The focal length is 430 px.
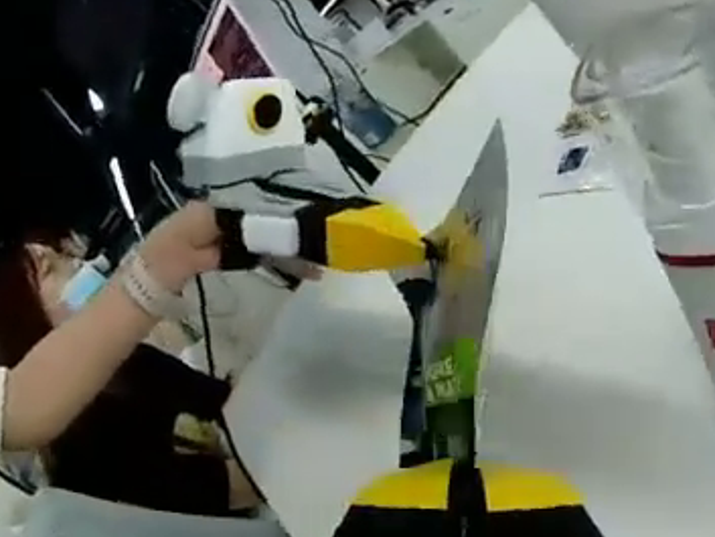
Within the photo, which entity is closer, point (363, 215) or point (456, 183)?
point (363, 215)

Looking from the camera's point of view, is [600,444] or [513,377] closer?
[600,444]

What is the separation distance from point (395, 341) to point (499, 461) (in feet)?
0.426

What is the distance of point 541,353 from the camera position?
0.582 feet

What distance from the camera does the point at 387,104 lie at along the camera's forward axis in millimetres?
3407

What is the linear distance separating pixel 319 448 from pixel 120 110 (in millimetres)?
900

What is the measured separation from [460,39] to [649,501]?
297.4cm

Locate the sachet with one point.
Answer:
(470,264)

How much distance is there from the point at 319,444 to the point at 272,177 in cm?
17.6

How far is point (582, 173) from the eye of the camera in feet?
0.783

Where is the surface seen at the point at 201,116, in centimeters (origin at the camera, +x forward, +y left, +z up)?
(24.1, 10.0, 9.0)

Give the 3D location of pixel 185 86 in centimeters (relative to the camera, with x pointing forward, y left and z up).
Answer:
(23.9, 11.5, 11.1)

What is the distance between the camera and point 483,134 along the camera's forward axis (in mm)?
401

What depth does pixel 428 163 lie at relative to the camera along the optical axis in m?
0.461

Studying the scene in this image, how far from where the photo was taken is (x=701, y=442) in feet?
0.316

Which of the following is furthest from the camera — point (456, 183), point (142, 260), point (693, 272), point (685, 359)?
point (456, 183)

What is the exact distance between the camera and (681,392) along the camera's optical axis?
0.371 feet

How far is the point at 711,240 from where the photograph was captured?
5.7 centimetres
